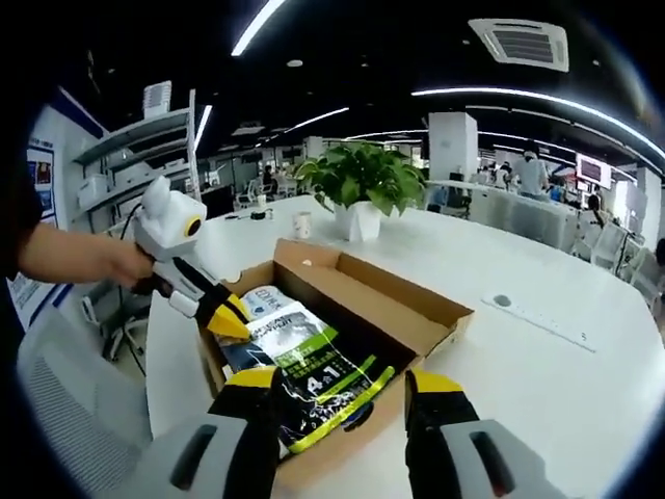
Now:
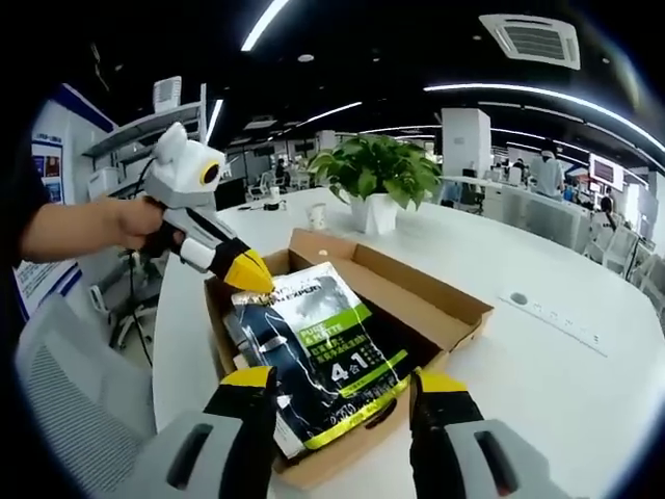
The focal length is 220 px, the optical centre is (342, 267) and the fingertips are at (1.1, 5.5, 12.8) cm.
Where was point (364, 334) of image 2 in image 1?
[333, 350]
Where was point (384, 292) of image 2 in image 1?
[364, 300]
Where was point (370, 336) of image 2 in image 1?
[339, 351]
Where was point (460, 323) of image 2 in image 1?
[439, 327]
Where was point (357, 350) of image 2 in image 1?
[329, 364]
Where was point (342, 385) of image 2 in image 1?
[318, 393]
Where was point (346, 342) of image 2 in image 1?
[318, 359]
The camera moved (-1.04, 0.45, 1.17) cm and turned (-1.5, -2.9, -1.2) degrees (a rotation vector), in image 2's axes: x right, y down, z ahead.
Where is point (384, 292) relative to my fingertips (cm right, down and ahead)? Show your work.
Match in image 1: (364, 300)
Lens distortion: small
Without the rotation = (364, 300) rotated by (1.5, 2.9, 1.2) degrees = (375, 295)
Parallax in x = 375 - 384 = -9 px, too small to triangulate
Depth ≈ 33.2 cm
Right of the camera ≈ 6.5 cm
Down from the camera ≈ 3.8 cm
Offset = (right, down, depth) - fingertips = (6.5, 3.8, 33.2) - (1.1, 5.5, 12.8) = (5.4, -1.7, 20.4) cm
Between the fingers? no
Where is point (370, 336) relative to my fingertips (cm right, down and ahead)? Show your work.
Match in image 1: (339, 351)
Lens distortion: too large to triangulate
Depth ≈ 18.6 cm
Right of the camera ≈ 2.5 cm
Down from the camera ≈ 6.1 cm
Offset = (right, down, depth) - fingertips = (2.5, 6.1, 18.6) - (1.1, 5.5, 12.8) = (1.4, 0.6, 5.8) cm
Between the fingers? no
